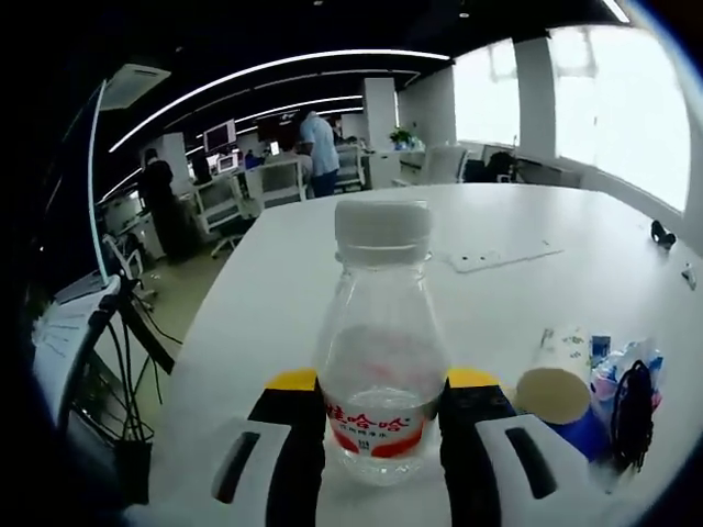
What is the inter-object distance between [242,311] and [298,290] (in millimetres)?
97

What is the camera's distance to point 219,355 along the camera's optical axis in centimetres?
23.9

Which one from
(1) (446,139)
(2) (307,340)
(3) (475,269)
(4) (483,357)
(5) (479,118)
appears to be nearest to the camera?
(4) (483,357)

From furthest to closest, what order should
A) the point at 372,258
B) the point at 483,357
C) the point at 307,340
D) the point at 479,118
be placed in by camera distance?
the point at 479,118
the point at 307,340
the point at 483,357
the point at 372,258

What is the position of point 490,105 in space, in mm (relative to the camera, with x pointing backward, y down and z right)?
(-2573, -2527, 1790)

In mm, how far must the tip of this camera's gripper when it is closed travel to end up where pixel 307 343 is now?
158

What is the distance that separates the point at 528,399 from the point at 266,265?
1.520 feet

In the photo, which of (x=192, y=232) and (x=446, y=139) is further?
(x=446, y=139)

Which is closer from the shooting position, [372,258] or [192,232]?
[372,258]

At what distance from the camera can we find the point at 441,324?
0.875 ft

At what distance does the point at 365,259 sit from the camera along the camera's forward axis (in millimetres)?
68

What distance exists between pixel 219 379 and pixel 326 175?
2.31 metres

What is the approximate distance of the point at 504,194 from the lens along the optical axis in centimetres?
74.8

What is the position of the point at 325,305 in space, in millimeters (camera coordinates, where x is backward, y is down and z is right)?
(-315, 49, -67)

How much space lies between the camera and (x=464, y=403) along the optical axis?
0.07m

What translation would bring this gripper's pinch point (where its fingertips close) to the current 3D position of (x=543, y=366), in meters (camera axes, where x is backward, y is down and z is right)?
(-0.001, 0.019, 0.125)

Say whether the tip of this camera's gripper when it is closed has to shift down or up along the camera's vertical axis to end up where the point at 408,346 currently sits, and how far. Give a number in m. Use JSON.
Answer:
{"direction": "up", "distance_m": 0.025}

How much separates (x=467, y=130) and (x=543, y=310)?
418.4 centimetres

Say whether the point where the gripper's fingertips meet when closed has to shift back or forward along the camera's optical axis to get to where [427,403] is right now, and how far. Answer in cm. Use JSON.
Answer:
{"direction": "back", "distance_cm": 4.9}

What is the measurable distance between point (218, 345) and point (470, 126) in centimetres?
432.4

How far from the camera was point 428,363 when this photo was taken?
7.7 centimetres

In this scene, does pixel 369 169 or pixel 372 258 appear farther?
pixel 369 169

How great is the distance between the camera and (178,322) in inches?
55.71

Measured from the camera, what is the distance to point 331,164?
2.19m

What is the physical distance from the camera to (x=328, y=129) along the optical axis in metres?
2.05

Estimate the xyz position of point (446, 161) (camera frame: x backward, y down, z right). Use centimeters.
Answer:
(-161.0, -84.4, 56.5)

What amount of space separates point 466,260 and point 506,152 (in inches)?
96.69
